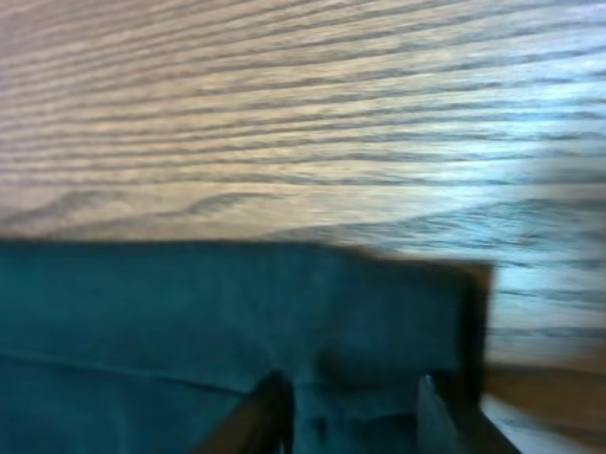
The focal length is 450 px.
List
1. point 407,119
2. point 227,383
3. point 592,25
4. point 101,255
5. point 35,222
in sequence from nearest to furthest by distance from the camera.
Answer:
point 592,25 < point 407,119 < point 227,383 < point 101,255 < point 35,222

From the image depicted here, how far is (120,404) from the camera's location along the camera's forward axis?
0.163 m

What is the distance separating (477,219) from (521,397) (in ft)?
0.133

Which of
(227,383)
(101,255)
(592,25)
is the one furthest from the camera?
(101,255)

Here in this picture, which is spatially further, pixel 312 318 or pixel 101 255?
pixel 101 255

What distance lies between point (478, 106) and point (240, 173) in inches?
2.76

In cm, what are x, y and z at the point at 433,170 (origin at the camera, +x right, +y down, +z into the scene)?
(3.1, -1.3, 10.4)

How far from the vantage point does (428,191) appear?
105 mm

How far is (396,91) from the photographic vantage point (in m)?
0.109

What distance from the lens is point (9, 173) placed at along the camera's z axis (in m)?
0.206

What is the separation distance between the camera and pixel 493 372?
97 millimetres

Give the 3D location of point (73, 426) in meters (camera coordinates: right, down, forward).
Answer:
(-0.085, 0.075, 0.177)

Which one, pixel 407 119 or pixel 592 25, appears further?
pixel 407 119

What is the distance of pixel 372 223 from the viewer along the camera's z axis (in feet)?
0.372

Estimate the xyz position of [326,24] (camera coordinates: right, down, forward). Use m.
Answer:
(0.006, -0.053, 0.119)

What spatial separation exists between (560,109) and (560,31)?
16 mm

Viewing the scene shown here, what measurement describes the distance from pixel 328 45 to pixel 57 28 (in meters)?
0.123

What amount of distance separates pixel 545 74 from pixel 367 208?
0.050m

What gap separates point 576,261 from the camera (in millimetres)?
88

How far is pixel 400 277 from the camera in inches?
4.24

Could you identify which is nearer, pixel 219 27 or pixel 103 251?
pixel 219 27

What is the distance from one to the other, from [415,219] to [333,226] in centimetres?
2.3

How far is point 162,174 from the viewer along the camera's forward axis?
0.507ft
